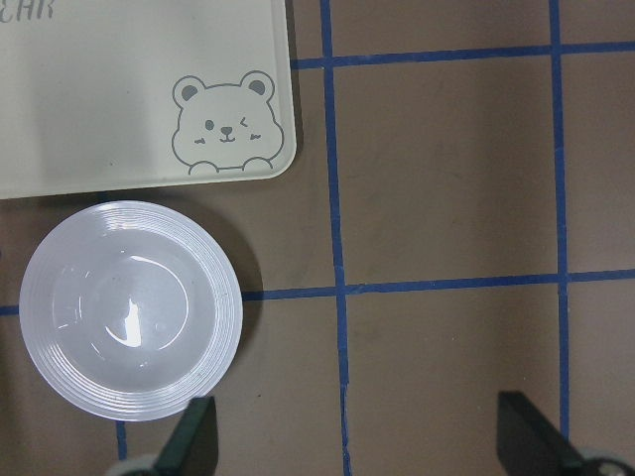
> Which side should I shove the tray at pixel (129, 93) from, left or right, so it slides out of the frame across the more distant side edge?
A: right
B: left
B
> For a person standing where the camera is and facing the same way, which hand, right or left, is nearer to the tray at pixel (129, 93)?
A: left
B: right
A
